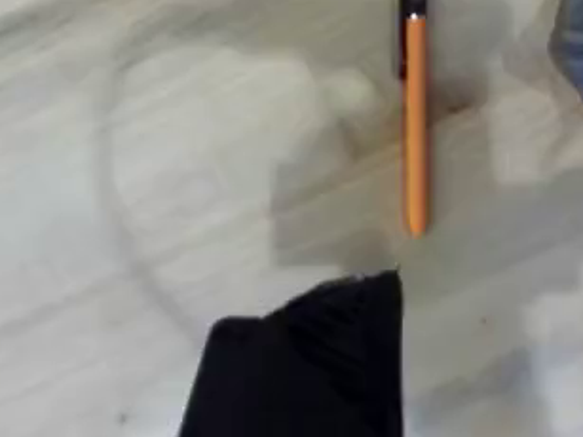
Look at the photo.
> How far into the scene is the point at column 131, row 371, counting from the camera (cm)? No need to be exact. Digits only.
40
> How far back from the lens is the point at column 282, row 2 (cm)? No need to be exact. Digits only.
36
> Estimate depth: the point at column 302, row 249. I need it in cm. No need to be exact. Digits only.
38
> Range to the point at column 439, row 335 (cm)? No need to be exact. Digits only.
38
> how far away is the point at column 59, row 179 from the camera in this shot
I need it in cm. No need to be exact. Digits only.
38
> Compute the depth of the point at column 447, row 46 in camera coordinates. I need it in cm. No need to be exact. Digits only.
36
